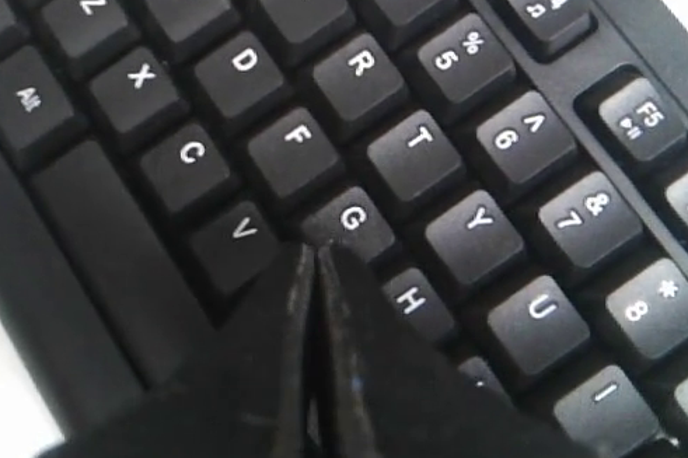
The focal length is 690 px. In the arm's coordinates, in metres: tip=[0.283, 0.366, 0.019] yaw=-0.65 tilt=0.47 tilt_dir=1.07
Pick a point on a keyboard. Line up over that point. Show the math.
Keyboard: pixel (171, 52)
Spot straight below the gripper: (317, 321)
Error right in the picture ≈ -0.031 m
Error up in the picture ≈ 0.052 m
Picture right, in the arm's axes = (cos(yaw), sin(yaw)) = (cos(-0.65), sin(-0.65)) = (0.796, -0.605)
Picture up, in the arm's axes = (-sin(yaw), cos(yaw)) = (0.605, 0.796)
Move = error right * picture right + error up * picture up = -0.031 * (0.796, -0.605) + 0.052 * (0.605, 0.796) = (0.007, 0.060) m
Goal = tip + move = (0.283, 0.366) + (0.007, 0.060) = (0.290, 0.426) m
Length of the move = sqrt(0.007^2 + 0.060^2) = 0.060 m
Already lined up (within 0.02 m)? 0.060 >= 0.02, so no
